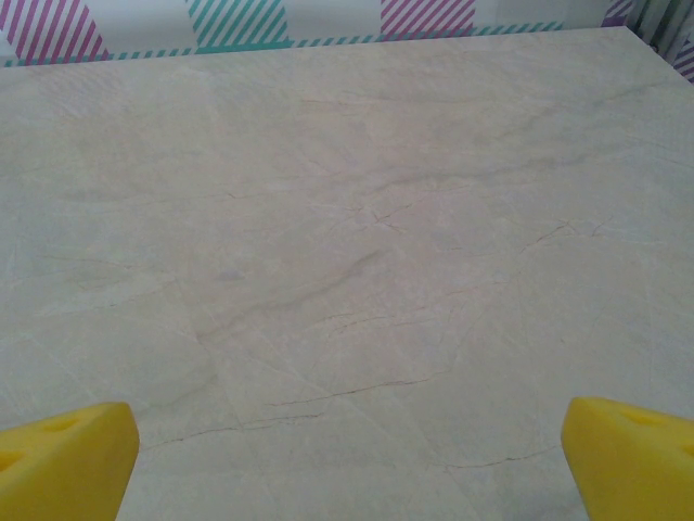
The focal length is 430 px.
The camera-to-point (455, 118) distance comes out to 29 cm.
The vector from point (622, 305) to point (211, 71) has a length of 34 cm.
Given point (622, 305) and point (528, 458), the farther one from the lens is point (622, 305).
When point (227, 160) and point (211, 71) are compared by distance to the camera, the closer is point (227, 160).
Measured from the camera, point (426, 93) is 31 cm away.
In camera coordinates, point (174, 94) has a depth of 33 cm.
